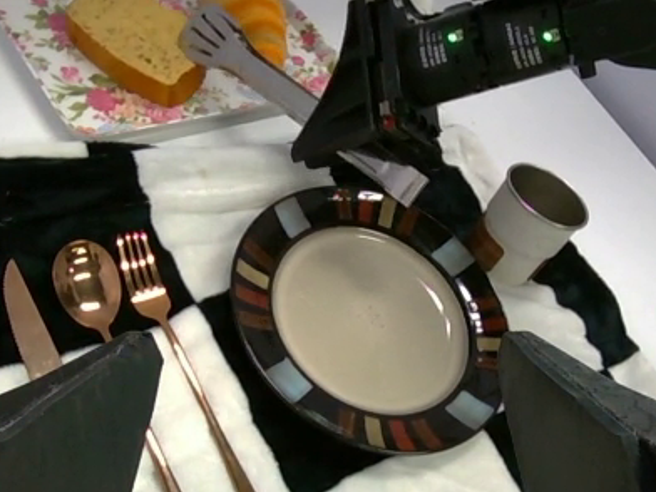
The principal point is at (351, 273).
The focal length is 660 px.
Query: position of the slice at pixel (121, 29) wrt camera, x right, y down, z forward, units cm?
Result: (-18.9, -20.1, 53.6)
